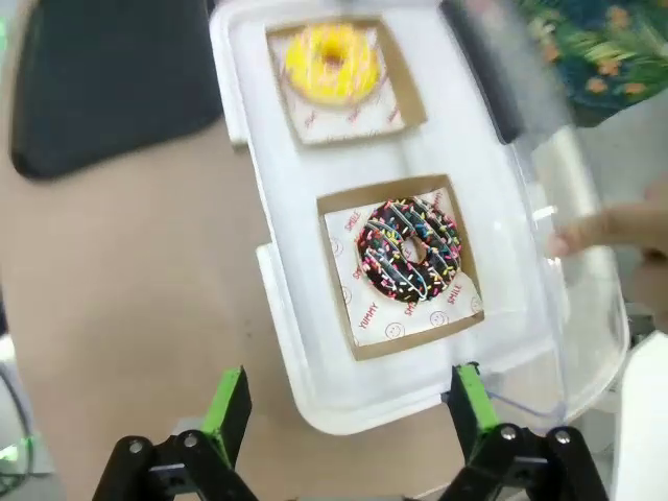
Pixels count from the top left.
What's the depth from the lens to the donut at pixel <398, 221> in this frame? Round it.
~31 cm.

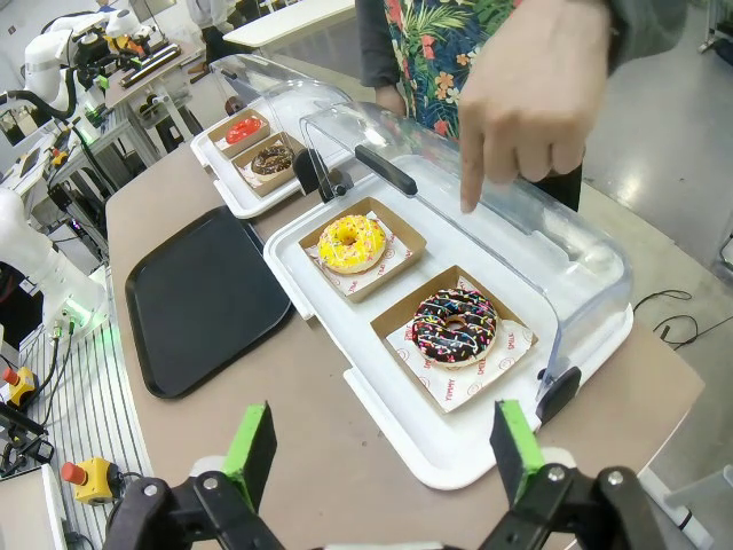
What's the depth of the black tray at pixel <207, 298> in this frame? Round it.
~62 cm.

